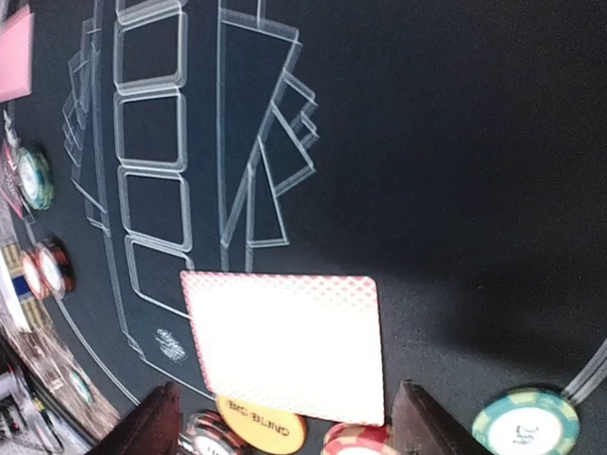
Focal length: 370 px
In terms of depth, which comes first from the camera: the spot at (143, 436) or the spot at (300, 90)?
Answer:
the spot at (143, 436)
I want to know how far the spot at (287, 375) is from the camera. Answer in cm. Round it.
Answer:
around 14 cm
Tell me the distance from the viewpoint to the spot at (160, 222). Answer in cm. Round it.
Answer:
around 16 cm
